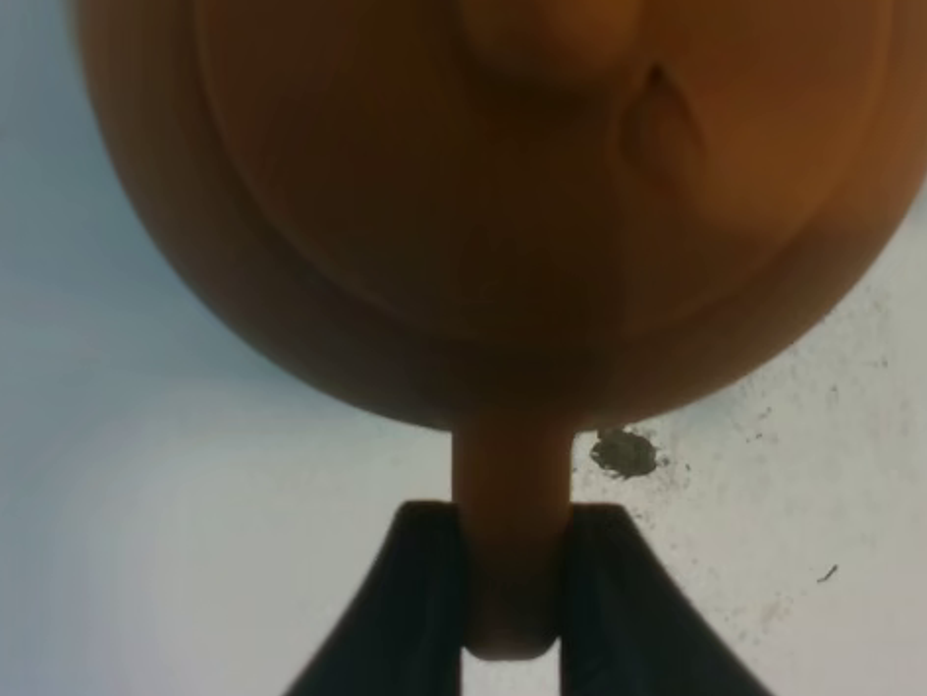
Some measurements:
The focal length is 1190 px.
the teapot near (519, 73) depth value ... 98 mm
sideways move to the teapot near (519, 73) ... 1 mm to the left
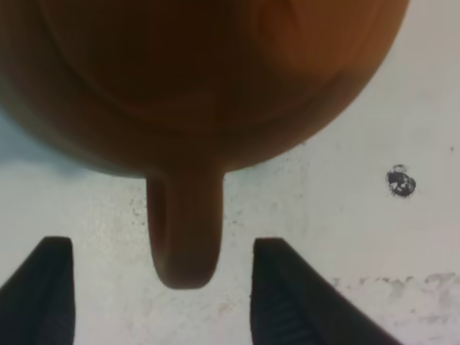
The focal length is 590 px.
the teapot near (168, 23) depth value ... 88 mm
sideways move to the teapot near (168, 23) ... 1 mm to the left
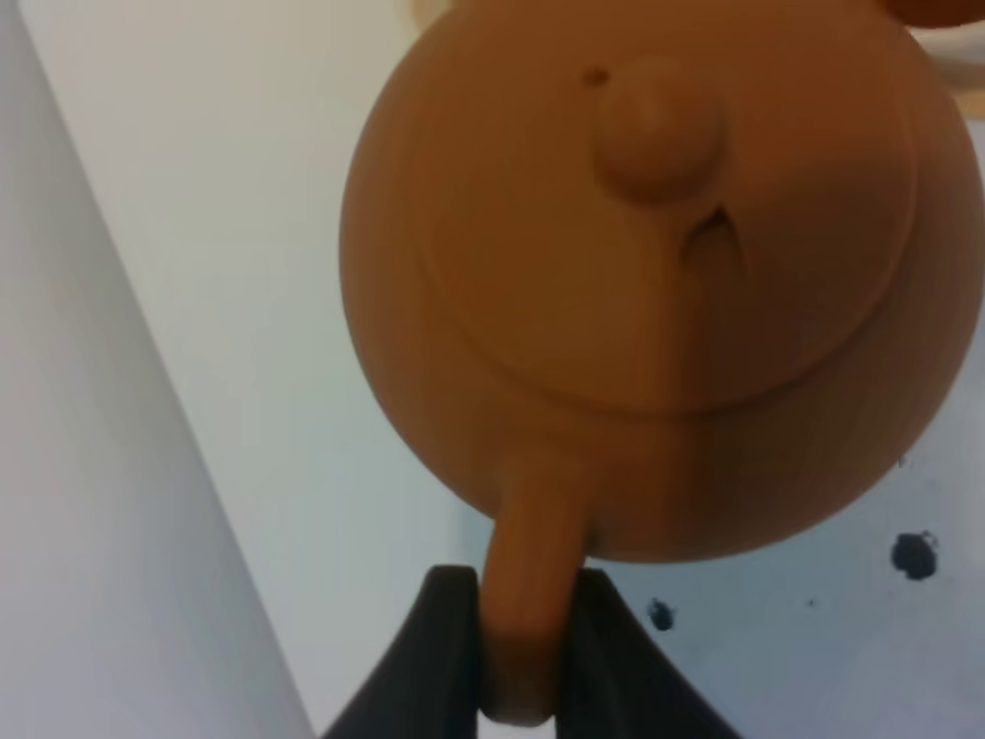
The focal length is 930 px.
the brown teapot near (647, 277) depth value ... 101 mm
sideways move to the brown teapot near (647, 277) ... 12 mm to the right
